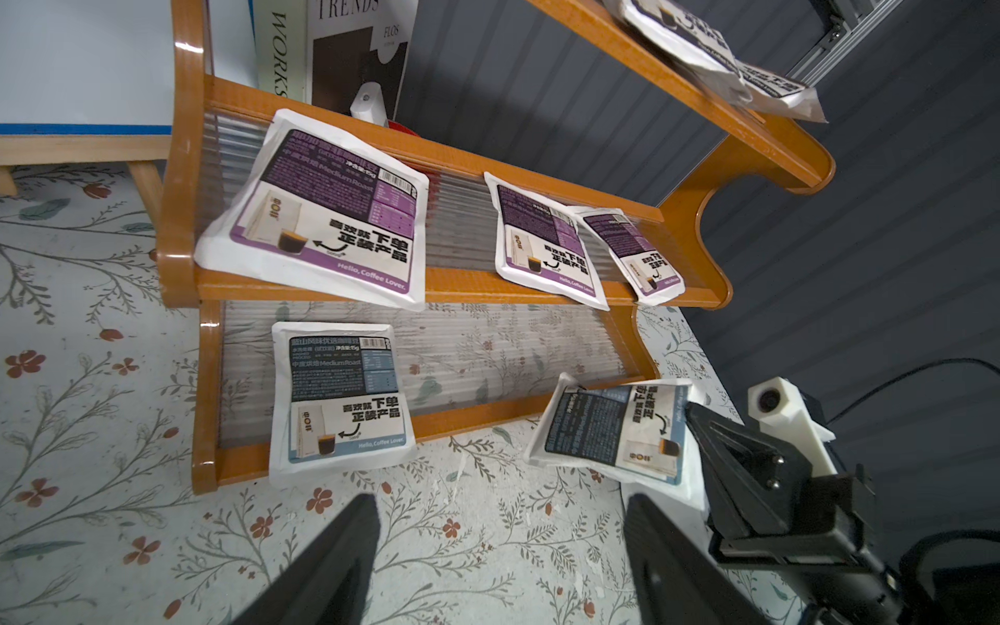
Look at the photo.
- Where does the held grey-blue pouch near 612,427 sit laterally compared with the fingertips?
- 79 mm right
- Suppose you drive the end effector forward by 300 mm. Would you still come up short of the held grey-blue pouch near 612,427? Return a boolean.
- false
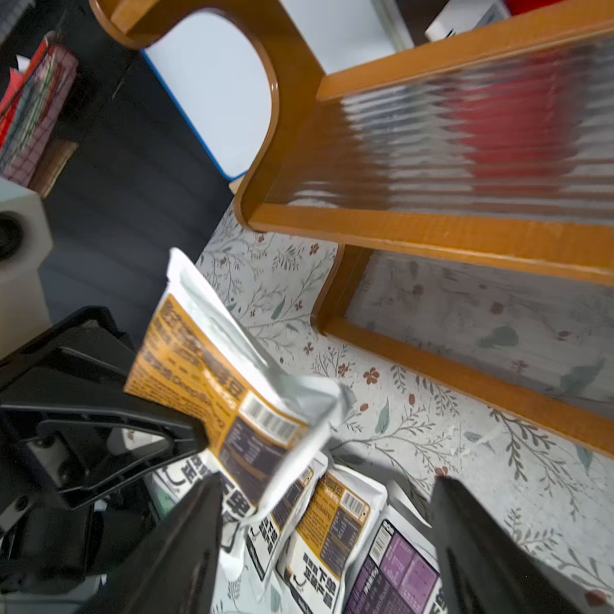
- Where does the barcode near 272,420 sit laterally compared with the fingertips?
- 21 mm left
- Suppose you drive the end effector forward by 60 mm. Would you still come up short of the barcode near 272,420? Return a boolean.
- false
